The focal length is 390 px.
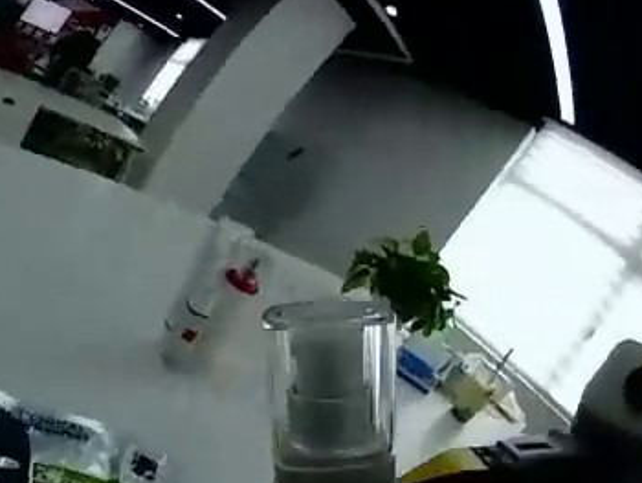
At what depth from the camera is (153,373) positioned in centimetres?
39.0

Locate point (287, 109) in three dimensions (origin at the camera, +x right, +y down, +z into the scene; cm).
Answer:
(-35.7, -142.7, 397.2)

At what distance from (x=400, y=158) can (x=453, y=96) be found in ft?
2.54

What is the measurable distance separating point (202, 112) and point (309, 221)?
4.256 feet

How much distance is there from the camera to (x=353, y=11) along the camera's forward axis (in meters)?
3.06

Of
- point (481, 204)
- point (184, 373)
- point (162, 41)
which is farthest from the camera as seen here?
point (162, 41)

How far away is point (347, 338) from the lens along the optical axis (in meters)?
0.08

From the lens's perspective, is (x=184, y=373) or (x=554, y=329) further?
(x=554, y=329)

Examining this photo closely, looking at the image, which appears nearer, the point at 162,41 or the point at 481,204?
the point at 481,204

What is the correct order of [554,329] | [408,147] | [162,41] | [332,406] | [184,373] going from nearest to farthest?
[332,406] < [184,373] < [554,329] < [408,147] < [162,41]

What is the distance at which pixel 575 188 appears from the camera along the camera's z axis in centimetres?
237.3

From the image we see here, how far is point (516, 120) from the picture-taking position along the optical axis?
8.997 ft

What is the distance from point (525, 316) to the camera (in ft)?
7.54

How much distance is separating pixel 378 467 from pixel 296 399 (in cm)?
2.6

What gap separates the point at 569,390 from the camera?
1976 mm

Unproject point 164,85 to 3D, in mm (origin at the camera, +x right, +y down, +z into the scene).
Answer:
(-2343, -2520, 5300)

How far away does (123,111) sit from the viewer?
429.7cm

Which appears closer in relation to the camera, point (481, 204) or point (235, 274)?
point (235, 274)

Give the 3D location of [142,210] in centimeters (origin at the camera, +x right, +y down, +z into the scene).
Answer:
(-47.0, -10.4, 95.8)

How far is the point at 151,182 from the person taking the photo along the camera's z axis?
2683 millimetres

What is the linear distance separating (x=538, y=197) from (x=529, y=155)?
37.2 cm

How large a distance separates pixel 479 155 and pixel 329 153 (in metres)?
1.32

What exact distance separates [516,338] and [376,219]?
138.6 cm
